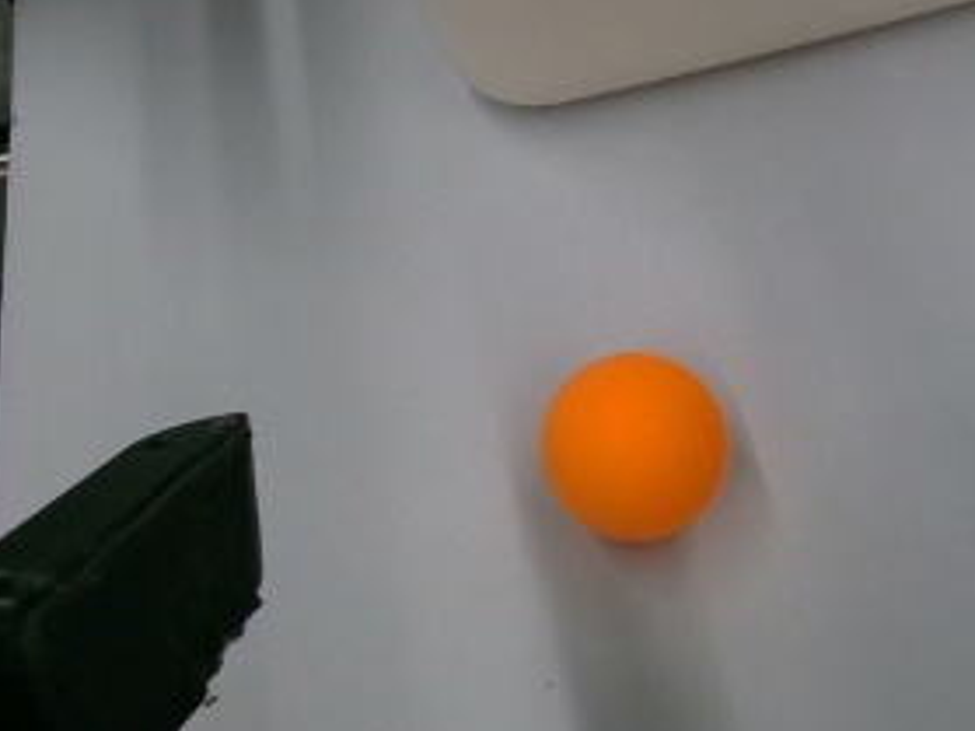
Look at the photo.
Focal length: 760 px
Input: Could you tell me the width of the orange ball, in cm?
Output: 3.8 centimetres
